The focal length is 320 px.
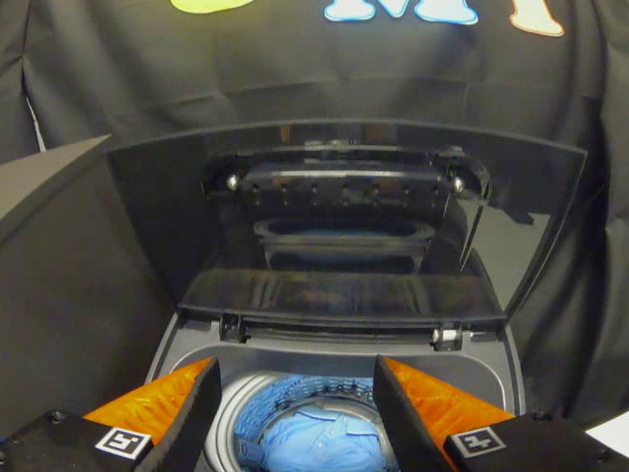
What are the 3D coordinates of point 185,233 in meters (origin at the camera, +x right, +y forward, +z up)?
(-0.112, 0.260, 0.003)

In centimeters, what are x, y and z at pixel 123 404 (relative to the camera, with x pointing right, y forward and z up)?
(-7.4, 9.0, -7.6)

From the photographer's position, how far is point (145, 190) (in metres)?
0.234

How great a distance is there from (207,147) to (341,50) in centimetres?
56.5

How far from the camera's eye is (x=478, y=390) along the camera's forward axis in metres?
0.250

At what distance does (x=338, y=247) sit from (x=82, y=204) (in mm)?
220

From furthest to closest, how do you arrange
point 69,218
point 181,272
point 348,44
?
point 348,44 → point 181,272 → point 69,218

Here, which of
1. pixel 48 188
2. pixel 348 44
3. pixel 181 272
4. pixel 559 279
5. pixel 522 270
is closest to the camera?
pixel 48 188

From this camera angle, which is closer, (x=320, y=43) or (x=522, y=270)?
(x=522, y=270)

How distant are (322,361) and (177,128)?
744 mm

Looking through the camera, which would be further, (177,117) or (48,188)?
(177,117)

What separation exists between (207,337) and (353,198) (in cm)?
23.8

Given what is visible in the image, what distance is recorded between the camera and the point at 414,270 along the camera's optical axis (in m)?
0.259

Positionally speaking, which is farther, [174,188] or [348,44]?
[348,44]

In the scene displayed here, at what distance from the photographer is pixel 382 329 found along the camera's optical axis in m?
0.301

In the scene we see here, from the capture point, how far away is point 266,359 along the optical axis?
0.287m

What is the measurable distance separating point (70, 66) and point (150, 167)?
0.794 metres

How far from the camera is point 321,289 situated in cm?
28.6

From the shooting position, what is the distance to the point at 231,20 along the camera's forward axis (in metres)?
0.562

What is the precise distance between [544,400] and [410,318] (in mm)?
956

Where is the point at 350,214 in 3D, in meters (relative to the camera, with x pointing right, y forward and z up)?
(0.027, 0.230, 0.018)

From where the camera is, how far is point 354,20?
21.07 inches

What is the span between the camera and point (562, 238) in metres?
0.835
